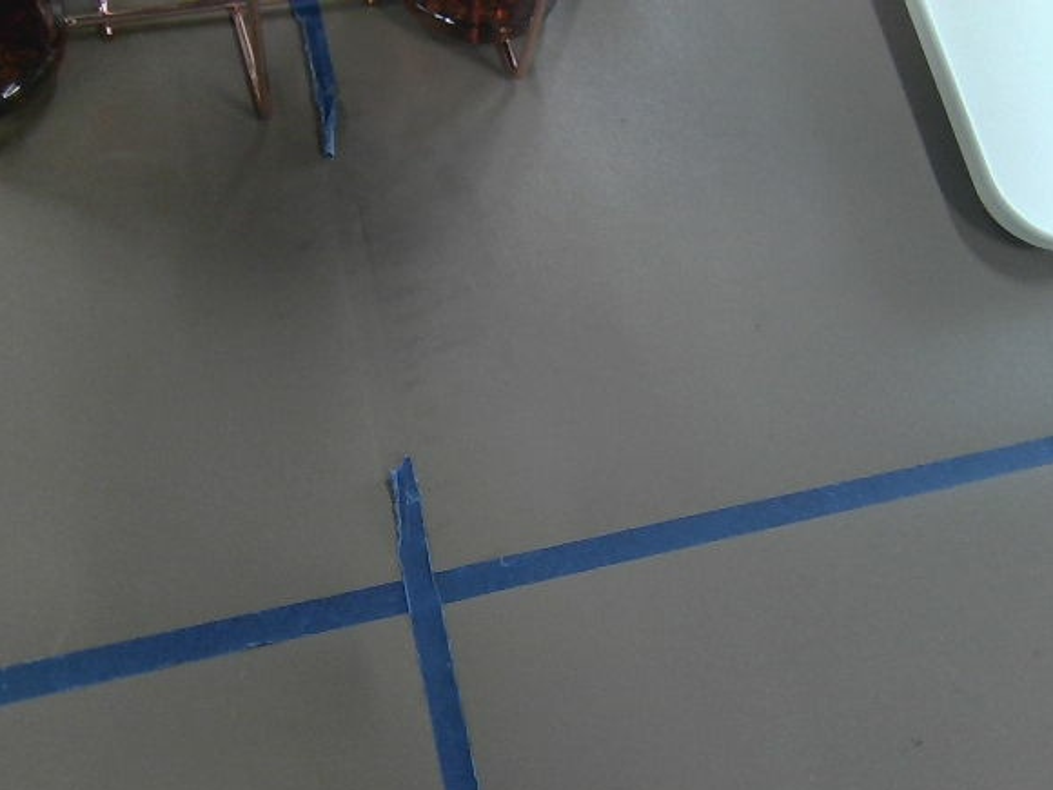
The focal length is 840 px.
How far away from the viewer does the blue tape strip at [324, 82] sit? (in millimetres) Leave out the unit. 291
